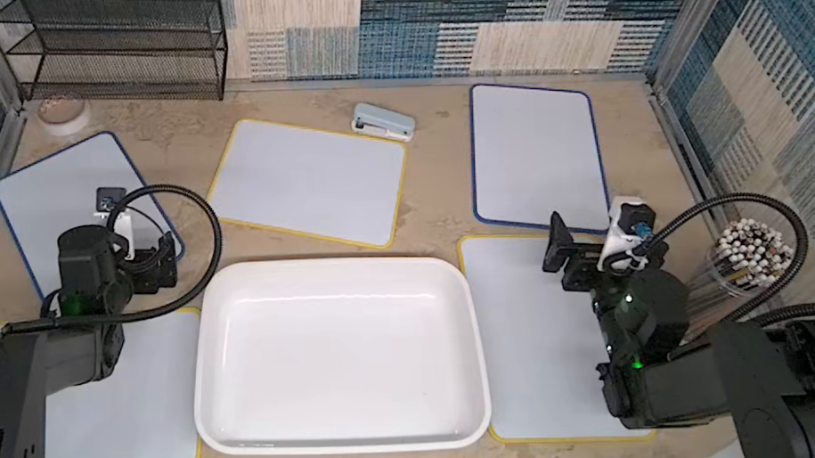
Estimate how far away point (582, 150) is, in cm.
113.8
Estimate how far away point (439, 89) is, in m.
1.24
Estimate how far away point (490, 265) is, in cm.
98.9
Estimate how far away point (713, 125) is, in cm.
112.9
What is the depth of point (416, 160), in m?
1.12
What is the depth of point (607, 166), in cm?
111.1
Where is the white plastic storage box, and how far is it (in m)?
(346, 356), 0.899 m
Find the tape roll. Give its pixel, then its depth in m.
(58, 110), 1.199 m
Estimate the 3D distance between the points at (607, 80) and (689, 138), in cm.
17.6
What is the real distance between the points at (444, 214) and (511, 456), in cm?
35.9
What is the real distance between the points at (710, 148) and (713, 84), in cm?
10.8
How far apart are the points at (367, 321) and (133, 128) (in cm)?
53.3
